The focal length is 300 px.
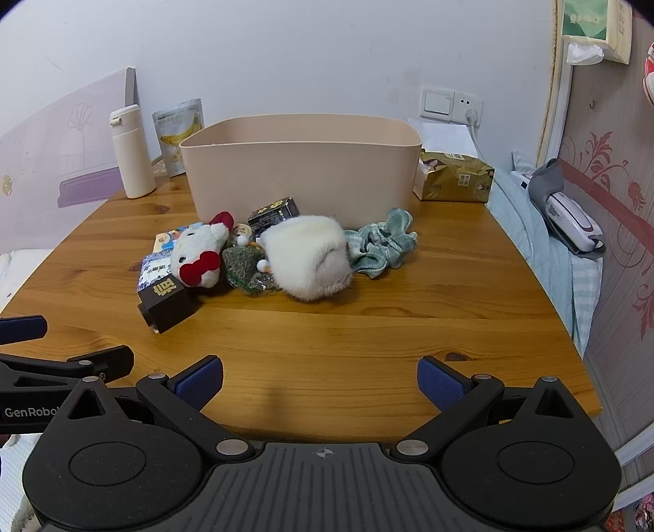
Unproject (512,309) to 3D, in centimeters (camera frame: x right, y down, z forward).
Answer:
(18.9, 2.2, 26.5)

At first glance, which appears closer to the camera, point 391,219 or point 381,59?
point 391,219

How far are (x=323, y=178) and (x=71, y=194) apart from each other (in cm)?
91.2

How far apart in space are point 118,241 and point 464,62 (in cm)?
82.9

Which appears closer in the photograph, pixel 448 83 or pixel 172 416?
pixel 172 416

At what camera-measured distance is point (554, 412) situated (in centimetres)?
7.0

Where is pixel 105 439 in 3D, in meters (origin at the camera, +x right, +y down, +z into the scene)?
(-0.049, 0.034, 0.049)

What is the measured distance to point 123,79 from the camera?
539mm

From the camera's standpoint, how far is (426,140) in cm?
45.1

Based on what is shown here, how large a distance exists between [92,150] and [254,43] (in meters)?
0.541

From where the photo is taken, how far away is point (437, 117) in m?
0.649

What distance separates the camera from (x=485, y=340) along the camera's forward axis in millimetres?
237

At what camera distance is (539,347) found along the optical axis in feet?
0.744

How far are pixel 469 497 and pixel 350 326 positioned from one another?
0.698 ft

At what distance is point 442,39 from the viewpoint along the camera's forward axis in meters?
0.512

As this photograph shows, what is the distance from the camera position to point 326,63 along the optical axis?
0.585 meters

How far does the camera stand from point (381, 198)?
0.316 m

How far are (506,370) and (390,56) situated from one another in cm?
71.1

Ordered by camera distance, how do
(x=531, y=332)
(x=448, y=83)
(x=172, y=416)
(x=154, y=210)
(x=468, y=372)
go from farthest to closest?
1. (x=448, y=83)
2. (x=154, y=210)
3. (x=531, y=332)
4. (x=468, y=372)
5. (x=172, y=416)

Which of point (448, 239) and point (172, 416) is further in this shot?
point (448, 239)

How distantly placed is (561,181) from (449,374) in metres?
0.681

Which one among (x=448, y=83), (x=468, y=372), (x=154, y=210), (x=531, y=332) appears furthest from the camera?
(x=448, y=83)

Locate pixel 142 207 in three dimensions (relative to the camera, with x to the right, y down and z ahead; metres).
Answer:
(-0.312, -0.138, 0.445)
